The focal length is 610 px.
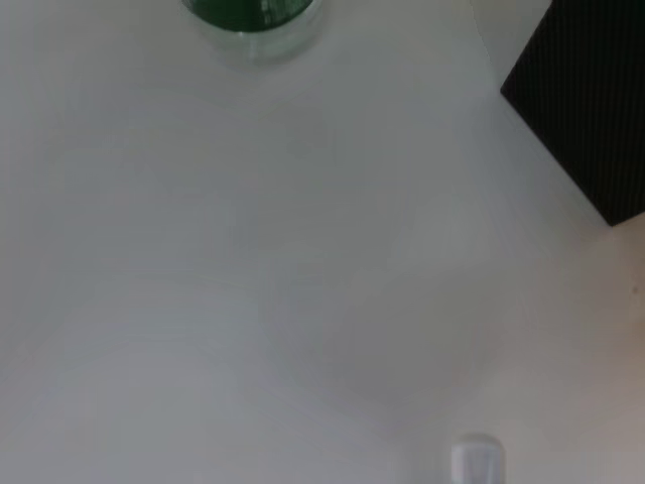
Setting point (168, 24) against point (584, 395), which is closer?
point (584, 395)

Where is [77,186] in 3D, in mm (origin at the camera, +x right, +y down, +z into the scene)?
(-101, -23, 246)

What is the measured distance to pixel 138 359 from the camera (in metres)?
0.234

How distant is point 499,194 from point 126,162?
5.89 inches

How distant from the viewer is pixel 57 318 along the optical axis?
0.237 meters

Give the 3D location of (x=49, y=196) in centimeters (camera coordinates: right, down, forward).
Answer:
(-11.1, -1.9, 24.5)

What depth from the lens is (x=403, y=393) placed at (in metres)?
0.231

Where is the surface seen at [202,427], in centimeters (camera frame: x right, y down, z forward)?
(-4.8, 6.9, 22.9)

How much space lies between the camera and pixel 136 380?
0.763 ft

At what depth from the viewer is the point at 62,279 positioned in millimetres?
239

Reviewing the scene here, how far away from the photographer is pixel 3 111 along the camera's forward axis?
25.1 cm

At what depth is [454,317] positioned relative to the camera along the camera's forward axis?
0.771 ft

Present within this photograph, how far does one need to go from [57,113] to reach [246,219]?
3.50 inches

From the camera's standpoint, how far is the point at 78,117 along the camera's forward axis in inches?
9.85

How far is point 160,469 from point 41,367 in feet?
0.196

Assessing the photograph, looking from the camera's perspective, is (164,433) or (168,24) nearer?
(164,433)

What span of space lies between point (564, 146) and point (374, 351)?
0.106m

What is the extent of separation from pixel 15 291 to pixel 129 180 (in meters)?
0.061

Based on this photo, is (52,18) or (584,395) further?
(52,18)

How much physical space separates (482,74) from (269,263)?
116mm

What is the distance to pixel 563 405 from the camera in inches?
9.01
